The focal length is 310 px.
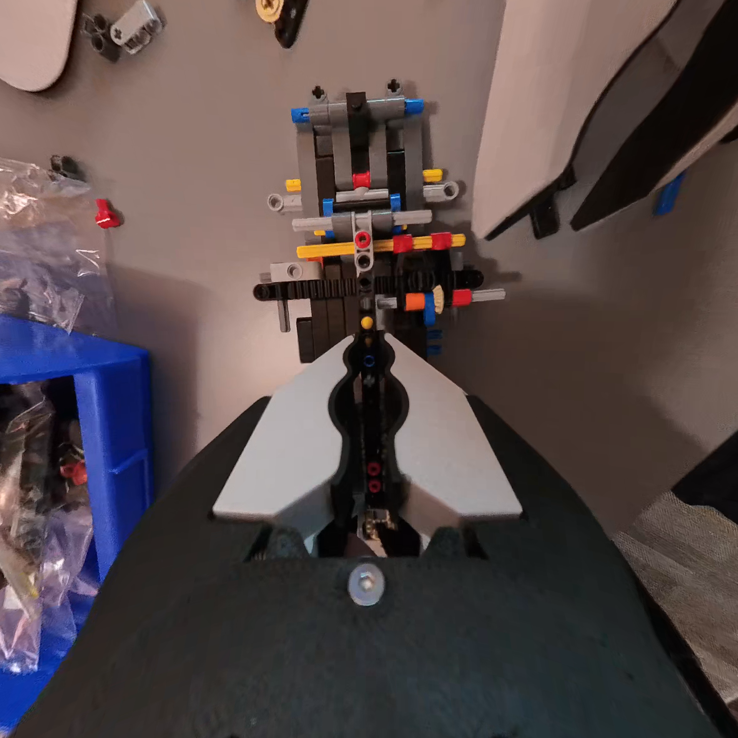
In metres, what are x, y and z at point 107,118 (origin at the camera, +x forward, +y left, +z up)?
(0.164, 0.139, 0.133)

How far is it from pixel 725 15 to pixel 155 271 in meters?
0.235

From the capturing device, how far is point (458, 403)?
0.301 feet

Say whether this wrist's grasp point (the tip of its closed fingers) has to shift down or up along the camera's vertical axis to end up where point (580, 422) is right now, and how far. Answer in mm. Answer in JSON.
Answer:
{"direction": "down", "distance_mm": 45}

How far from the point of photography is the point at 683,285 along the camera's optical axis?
142 millimetres

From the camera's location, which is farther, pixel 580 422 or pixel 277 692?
pixel 580 422

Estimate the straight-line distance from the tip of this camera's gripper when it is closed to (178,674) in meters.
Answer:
0.127

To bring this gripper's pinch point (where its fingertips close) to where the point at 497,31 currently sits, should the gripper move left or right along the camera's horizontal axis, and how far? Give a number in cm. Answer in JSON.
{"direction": "right", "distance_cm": 5.3}

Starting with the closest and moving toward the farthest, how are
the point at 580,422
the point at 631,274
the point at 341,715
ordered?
the point at 341,715 → the point at 631,274 → the point at 580,422

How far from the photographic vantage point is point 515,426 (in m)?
0.176

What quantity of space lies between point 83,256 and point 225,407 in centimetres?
12.2

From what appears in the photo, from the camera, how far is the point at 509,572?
0.167ft

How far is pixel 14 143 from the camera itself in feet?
0.579

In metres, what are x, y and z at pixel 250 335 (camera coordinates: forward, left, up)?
(0.188, 0.072, 0.020)

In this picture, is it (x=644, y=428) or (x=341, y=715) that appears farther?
(x=644, y=428)

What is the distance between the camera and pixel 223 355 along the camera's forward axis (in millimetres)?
195

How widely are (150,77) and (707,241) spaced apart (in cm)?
27.4

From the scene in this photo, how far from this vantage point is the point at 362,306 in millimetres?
127

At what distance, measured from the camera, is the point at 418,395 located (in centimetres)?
9.5

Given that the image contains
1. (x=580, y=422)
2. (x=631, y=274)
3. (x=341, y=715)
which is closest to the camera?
(x=341, y=715)

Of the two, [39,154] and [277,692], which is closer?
[277,692]

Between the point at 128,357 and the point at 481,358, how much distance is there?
192 millimetres

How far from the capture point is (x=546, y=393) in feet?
0.551

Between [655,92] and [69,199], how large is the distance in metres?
0.290

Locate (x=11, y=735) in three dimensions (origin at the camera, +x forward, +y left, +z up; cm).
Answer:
(3.9, 4.5, -4.7)

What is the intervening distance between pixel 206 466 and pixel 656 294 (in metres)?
0.197

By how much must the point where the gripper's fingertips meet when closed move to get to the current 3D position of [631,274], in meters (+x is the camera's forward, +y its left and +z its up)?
(-0.007, -0.123, 0.029)
